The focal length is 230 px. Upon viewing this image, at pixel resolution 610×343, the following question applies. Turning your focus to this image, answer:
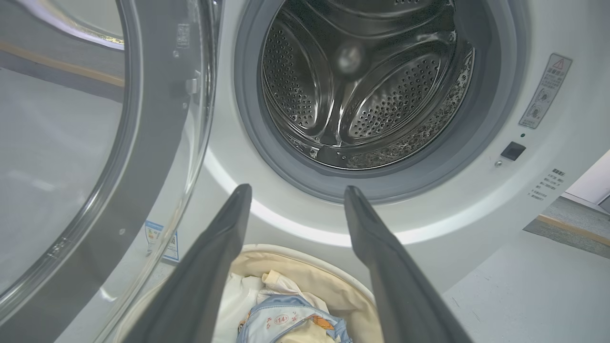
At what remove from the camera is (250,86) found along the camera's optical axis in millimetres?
290

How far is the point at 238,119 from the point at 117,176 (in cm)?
15.9

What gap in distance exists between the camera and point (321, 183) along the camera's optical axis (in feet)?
1.24

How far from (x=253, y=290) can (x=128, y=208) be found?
0.862ft

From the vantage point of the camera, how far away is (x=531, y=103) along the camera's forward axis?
0.859 ft

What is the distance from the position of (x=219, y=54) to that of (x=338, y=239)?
32.6cm

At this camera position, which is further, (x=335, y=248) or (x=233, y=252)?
(x=335, y=248)

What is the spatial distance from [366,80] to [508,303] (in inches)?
32.57

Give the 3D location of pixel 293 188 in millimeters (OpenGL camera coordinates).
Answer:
(-15, -38, -373)

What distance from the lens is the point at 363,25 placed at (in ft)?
1.66

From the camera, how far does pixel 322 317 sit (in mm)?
346

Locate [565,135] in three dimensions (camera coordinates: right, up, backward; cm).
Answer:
(31.0, 3.5, -26.3)

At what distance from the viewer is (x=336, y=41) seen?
21.16 inches

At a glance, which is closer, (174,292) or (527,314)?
(174,292)

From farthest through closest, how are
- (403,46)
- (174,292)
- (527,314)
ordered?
(527,314)
(403,46)
(174,292)

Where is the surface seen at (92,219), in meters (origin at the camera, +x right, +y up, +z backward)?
(-0.164, -0.042, -0.178)

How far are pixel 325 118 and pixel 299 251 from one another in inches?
15.15

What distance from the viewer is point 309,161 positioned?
398 millimetres

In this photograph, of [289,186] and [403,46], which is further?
[403,46]

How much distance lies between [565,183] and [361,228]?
38.6 cm

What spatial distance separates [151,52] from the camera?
17.9 centimetres

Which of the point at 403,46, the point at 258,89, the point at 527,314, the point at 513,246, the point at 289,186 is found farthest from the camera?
the point at 513,246

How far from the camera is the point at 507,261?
0.89 m
